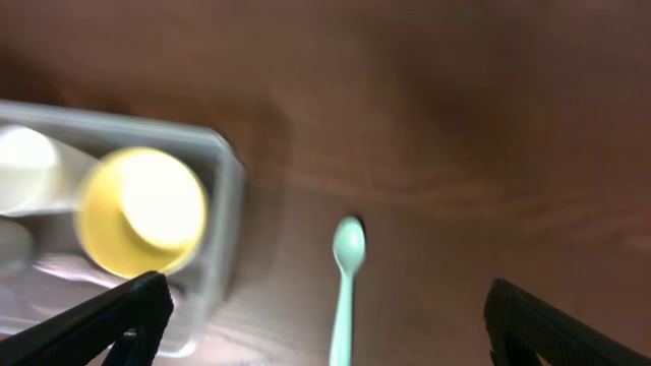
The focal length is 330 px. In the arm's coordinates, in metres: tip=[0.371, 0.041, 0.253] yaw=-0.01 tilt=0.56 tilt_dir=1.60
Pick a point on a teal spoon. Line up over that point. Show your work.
Teal spoon: at (349, 247)
Going straight down, the gripper lands at: (330, 246)
Error right in the image ≈ 0.020 m
Error up in the image ≈ -0.001 m
Image right, in the arm's axes = (cos(yaw), sin(yaw)) = (cos(-0.01), sin(-0.01)) = (1.000, -0.010)
Image up, in the arm's axes = (-sin(yaw), cos(yaw)) = (0.010, 1.000)
Move = error right × image right + error up × image up = 0.020 × (1.000, -0.010) + (-0.001) × (0.010, 1.000) = (0.020, -0.001) m
New position = tip + move = (0.371, 0.041) + (0.020, -0.001) = (0.391, 0.040) m
Distance to move = √(0.020² + (-0.001)²) = 0.02002 m
Lined up before the move (within 0.02 m)? 0.02002 ≥ 0.02, so no
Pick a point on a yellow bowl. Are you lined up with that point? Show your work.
Yellow bowl: at (129, 249)
Going straight down, the gripper lands at: (330, 246)
Error right in the image ≈ -0.200 m
Error up in the image ≈ -0.002 m
Image right, in the arm's axes = (cos(yaw), sin(yaw)) = (cos(-0.01), sin(-0.01)) = (1.000, -0.010)
Image up, in the arm's axes = (-sin(yaw), cos(yaw)) = (0.010, 1.000)
Move = error right × image right + error up × image up = -0.200 × (1.000, -0.010) + (-0.002) × (0.010, 1.000) = (-0.200, 0.000) m
New position = tip + move = (0.371, 0.041) + (-0.200, 0.000) = (0.171, 0.041) m
Distance to move = √((-0.200)² + 0.000²) = 0.200 m
Lined up (within 0.02 m)? 0.200 ≥ 0.02, so no
